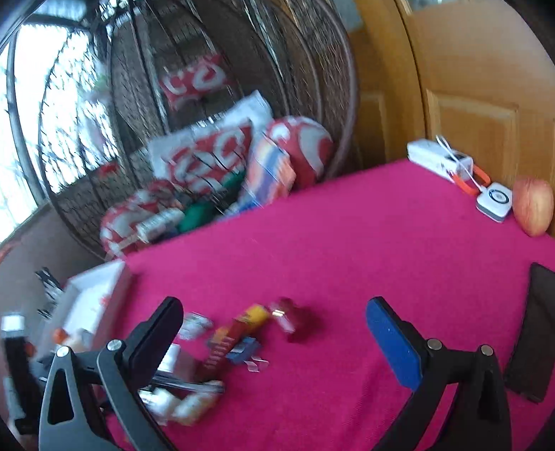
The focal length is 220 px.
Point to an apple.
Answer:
[534, 206]

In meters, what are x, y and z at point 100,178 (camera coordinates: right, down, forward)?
(-0.676, -0.190, 0.625)

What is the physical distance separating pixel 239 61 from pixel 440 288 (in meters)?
1.022

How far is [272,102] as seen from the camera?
2.652 ft

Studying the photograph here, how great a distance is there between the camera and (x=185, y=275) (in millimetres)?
336

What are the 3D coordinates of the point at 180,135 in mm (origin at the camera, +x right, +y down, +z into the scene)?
(-432, -406, 856)

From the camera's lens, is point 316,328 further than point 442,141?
No

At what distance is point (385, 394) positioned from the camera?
0.122m

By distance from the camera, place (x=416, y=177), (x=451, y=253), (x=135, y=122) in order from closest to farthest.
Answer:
(x=451, y=253) < (x=416, y=177) < (x=135, y=122)

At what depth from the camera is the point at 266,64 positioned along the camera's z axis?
72.0 centimetres

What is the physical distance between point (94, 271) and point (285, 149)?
0.518 meters

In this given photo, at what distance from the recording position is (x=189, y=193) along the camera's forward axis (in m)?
0.753

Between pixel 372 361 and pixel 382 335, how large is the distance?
0.101 m

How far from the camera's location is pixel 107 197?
637 millimetres

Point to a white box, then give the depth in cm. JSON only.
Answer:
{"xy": [435, 157], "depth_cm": 32.8}

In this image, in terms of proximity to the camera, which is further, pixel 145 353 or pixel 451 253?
pixel 451 253

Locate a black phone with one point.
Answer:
[536, 330]

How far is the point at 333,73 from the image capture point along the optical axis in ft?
1.506

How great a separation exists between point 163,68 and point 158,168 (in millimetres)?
481

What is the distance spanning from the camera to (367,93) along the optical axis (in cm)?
51.2
